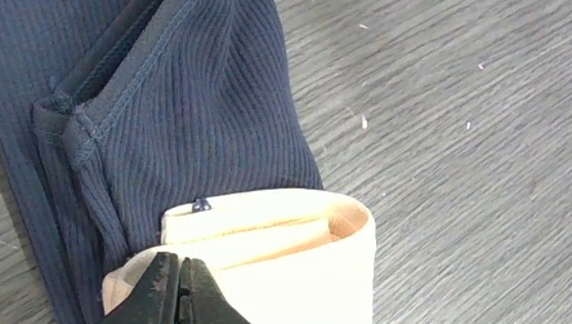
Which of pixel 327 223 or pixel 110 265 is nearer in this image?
pixel 110 265

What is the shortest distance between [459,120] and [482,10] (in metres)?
0.045

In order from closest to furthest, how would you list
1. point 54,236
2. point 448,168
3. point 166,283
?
1. point 166,283
2. point 54,236
3. point 448,168

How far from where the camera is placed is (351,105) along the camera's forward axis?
0.653 feet

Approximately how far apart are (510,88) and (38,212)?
0.189 metres

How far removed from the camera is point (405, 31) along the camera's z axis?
0.701 feet

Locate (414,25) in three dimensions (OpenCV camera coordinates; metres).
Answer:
(0.044, -0.049, 0.216)

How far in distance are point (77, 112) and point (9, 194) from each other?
0.111 ft

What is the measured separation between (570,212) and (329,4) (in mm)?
143

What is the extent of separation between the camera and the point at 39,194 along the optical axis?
5.35 inches

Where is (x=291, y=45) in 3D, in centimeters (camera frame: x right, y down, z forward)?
(0.1, -3.7, 18.7)

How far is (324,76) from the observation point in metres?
0.193

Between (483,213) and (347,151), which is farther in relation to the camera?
(483,213)

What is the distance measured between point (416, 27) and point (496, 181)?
69mm

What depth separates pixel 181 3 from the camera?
0.451ft

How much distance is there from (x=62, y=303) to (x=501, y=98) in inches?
7.26

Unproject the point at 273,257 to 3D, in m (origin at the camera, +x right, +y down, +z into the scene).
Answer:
(-0.004, 0.026, 0.152)

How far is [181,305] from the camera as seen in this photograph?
4.09 inches

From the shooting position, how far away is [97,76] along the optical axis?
14.2 cm

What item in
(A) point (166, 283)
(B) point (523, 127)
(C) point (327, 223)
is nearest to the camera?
(A) point (166, 283)

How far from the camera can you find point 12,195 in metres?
0.137

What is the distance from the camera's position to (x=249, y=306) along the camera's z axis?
0.471ft
